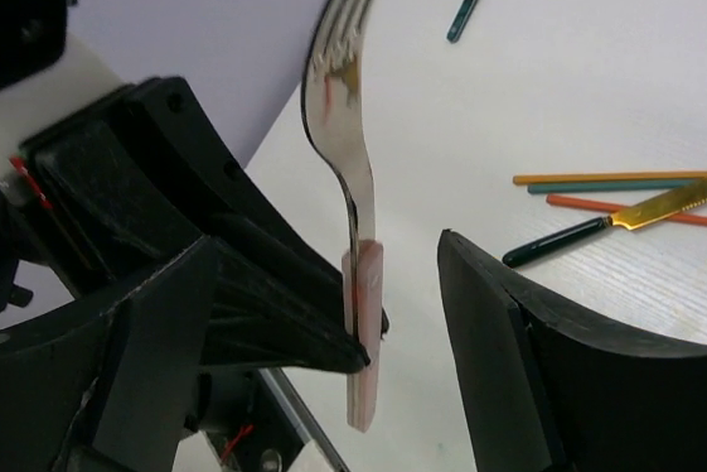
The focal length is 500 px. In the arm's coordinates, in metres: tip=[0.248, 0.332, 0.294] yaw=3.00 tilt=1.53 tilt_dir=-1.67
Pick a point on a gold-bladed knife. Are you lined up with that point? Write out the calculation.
Gold-bladed knife: at (678, 200)
Going straight down, the gripper lands at: (611, 401)
Gap right in the image ≈ 0.082 m
Gap up in the image ≈ 0.110 m
Image right, in the arm's axes = (cos(yaw), sin(yaw)) = (cos(3.00), sin(3.00)) = (-0.990, 0.141)
Image up, in the arm's axes = (-sin(yaw), cos(yaw)) = (-0.141, -0.990)
Move = gap right · image right + gap up · image up = 0.082 · (-0.990, 0.141) + 0.110 · (-0.141, -0.990) = (-0.097, -0.097) m
Goal = tip + move = (0.248, 0.332) + (-0.097, -0.097) = (0.151, 0.235) m
Distance to move = √((-0.097)² + (-0.097)²) = 0.137 m
Lined up (within 0.02 m)? 0.137 ≥ 0.02, so no
